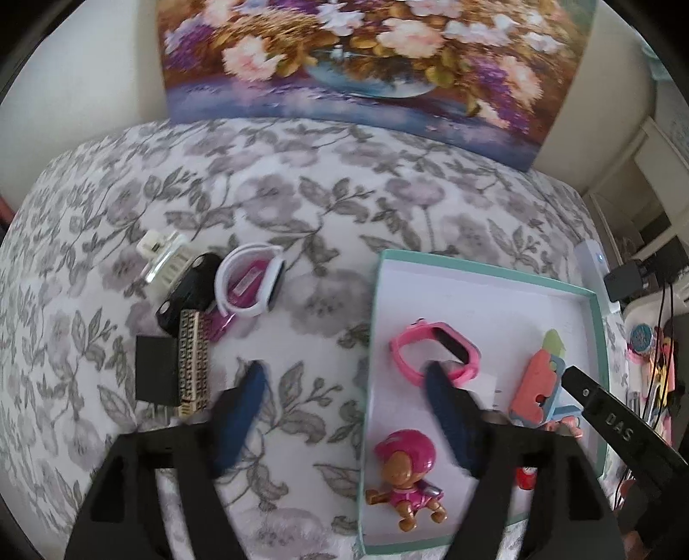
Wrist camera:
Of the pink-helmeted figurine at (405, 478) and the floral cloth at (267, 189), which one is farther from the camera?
The floral cloth, it's more distant.
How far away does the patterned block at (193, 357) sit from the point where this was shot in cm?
Around 16 centimeters.
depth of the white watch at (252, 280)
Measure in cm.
20 centimeters or so.
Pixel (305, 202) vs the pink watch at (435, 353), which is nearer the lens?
Pretty sure it's the pink watch at (435, 353).
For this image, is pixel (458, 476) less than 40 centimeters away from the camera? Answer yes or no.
yes
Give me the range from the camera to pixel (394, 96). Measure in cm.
Approximately 27 centimeters.
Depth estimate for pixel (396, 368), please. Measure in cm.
About 20 centimeters.
